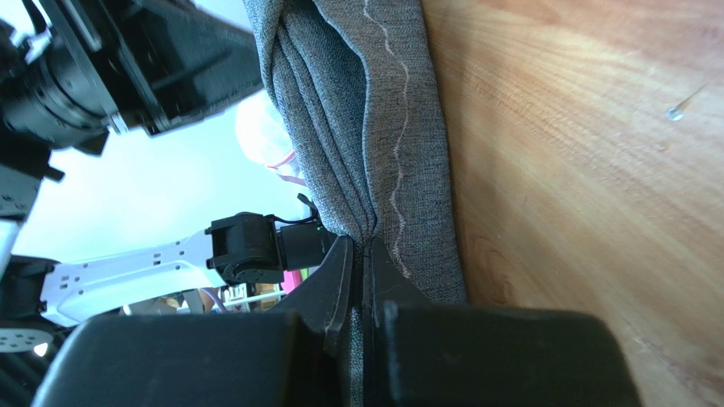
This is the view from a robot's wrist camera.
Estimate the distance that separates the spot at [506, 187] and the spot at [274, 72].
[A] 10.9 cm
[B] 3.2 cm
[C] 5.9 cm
[A]
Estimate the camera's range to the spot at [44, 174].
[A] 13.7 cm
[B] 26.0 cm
[B]
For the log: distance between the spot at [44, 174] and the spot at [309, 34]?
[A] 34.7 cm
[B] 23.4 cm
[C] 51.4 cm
[B]
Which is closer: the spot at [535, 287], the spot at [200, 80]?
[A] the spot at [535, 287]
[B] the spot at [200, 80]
[A]
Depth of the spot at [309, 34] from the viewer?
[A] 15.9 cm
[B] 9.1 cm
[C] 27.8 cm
[A]
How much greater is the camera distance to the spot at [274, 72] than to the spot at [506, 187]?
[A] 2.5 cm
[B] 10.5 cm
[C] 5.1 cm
[A]
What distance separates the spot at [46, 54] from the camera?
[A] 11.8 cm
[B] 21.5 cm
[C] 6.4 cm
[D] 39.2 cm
[B]
